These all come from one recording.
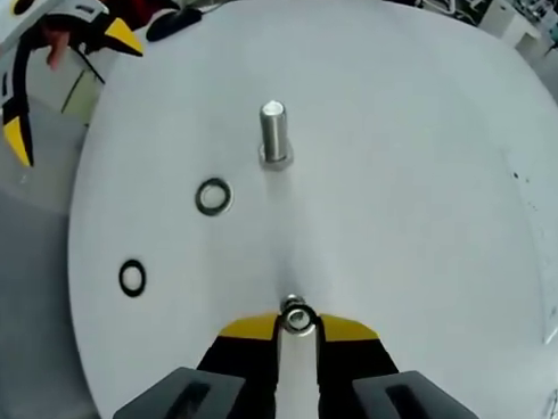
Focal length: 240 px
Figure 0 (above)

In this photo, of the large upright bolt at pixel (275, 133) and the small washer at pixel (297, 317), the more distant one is the large upright bolt.
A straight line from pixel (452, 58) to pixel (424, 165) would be 30.1 cm long.
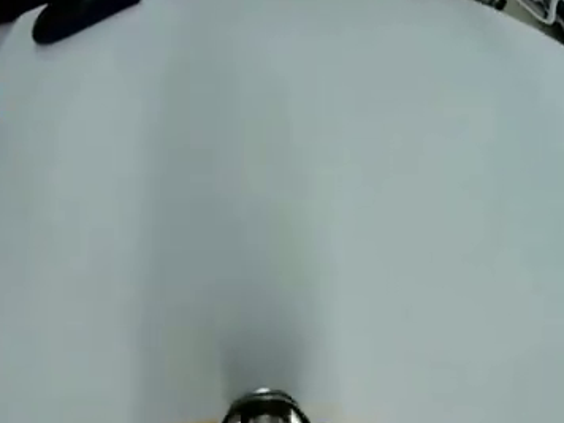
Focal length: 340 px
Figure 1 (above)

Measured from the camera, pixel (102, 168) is 17.9 cm away.
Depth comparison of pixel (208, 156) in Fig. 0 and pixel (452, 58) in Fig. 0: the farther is pixel (452, 58) in Fig. 0.
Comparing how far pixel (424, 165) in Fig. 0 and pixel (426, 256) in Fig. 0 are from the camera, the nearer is pixel (426, 256) in Fig. 0.
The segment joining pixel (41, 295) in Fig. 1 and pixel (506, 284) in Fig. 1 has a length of 27.4 cm.
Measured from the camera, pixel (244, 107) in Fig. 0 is 24.7 cm away.
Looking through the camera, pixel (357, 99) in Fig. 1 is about 21.5 cm away.
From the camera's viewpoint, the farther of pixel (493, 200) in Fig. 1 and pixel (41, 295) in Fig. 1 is pixel (493, 200) in Fig. 1.
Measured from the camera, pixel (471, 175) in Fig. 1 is 20.2 cm away.
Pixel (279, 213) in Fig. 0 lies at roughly 20.7 cm from the camera.
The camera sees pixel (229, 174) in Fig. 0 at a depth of 22.0 cm.
